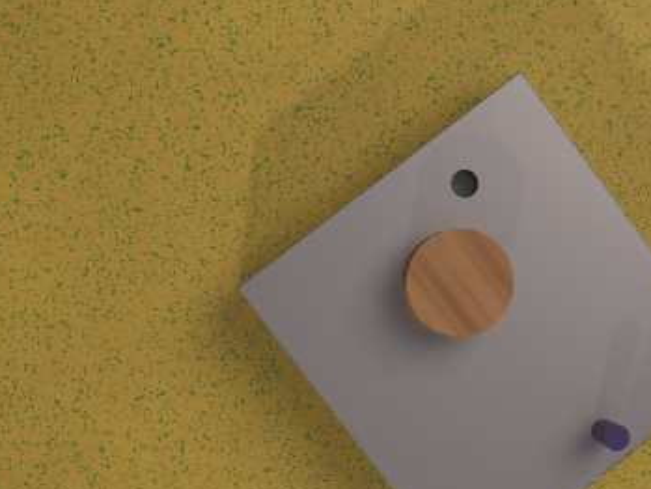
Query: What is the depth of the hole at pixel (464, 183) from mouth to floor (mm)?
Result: 8 mm.
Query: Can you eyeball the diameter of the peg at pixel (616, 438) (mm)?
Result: 7 mm.
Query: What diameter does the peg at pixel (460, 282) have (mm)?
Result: 29 mm.
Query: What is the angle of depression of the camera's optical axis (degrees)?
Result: 87°.
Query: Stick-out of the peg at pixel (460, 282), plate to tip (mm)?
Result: 10 mm.
